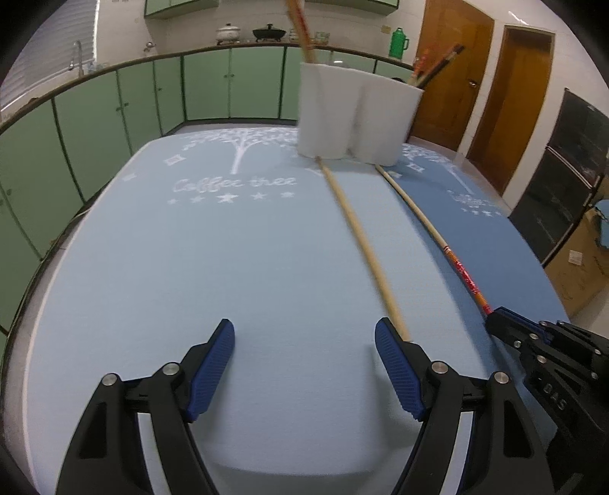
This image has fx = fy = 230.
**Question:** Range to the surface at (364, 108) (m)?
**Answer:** about 0.230m

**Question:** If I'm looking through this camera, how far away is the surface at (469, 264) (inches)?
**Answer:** about 7.2in

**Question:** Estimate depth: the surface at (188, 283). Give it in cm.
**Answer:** about 14.1cm

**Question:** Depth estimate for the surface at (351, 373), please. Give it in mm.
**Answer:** about 115mm

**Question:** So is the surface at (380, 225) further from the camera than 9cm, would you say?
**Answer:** yes

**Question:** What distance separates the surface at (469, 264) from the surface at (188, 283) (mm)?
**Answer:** about 237mm

